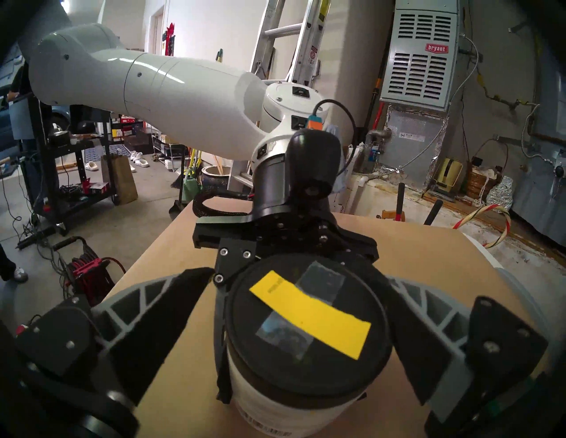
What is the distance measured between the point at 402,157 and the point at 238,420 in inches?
57.40

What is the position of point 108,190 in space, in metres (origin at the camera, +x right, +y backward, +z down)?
(-1.494, -1.695, -0.215)

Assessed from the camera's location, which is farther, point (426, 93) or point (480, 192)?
point (480, 192)

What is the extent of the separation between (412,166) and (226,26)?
7.055 ft

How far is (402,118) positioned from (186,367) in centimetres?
147.8

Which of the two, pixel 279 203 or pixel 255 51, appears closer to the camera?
pixel 279 203

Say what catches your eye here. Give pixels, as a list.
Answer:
- black lid (309, 330)

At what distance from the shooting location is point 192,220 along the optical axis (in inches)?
10.94

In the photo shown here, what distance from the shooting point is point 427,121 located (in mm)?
1087

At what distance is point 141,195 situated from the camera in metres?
2.094

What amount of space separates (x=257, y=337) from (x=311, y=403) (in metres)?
0.028

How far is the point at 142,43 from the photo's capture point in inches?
133.68

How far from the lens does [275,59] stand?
4.833 ft

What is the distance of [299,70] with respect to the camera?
41.39 inches

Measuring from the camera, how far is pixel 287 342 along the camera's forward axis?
7.3 centimetres

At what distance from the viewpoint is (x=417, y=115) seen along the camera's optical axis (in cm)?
111.4

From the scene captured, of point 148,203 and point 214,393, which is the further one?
point 148,203

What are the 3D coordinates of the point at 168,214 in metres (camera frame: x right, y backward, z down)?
(-0.982, -1.848, -0.008)
